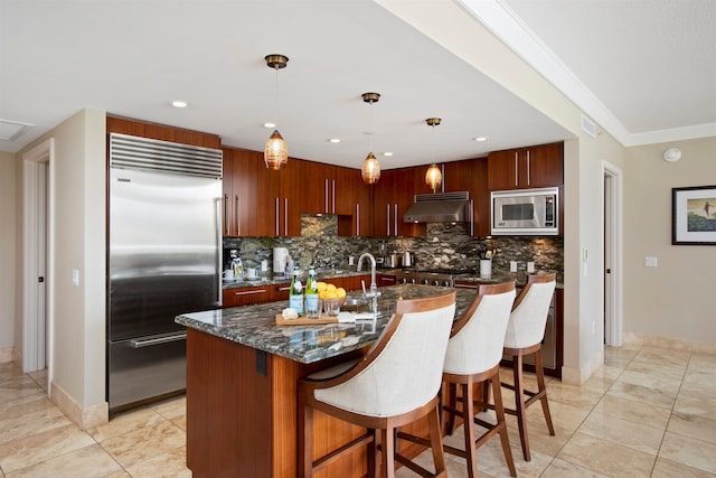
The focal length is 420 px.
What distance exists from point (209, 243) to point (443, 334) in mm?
2611

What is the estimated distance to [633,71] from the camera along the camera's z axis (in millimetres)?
3227

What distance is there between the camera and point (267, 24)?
6.01 ft

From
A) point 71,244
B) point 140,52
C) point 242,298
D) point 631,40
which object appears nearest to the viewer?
point 140,52

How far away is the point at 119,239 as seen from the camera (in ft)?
10.6

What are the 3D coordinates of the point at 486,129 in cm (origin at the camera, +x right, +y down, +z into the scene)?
(111, -95, 364)

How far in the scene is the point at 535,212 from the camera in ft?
14.1

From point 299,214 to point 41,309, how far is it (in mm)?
2909

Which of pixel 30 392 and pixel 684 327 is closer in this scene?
pixel 30 392

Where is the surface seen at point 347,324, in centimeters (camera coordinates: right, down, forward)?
(-5, 44, 215)

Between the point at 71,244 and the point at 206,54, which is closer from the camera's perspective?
the point at 206,54

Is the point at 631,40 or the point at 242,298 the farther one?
the point at 242,298

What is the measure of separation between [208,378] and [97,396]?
1.57 m

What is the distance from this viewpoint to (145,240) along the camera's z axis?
337 cm

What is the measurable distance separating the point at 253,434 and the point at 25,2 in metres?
2.05

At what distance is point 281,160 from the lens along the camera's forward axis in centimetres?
237

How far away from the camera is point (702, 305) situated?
189 inches

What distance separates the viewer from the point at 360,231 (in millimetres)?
5977

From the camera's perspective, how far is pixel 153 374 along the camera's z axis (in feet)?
11.3

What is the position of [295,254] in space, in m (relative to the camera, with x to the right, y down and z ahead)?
(-0.82, 0.21, 5.55)

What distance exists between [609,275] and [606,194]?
1.02m

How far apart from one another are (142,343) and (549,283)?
305cm

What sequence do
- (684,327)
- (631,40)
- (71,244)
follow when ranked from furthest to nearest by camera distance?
(684,327) > (71,244) > (631,40)
